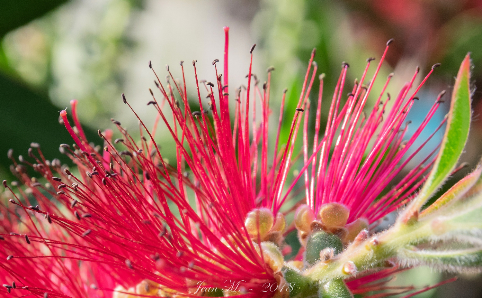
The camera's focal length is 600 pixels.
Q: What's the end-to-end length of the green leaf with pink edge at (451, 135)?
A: 17 mm.
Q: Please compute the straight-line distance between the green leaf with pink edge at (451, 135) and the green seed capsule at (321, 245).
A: 24 mm.
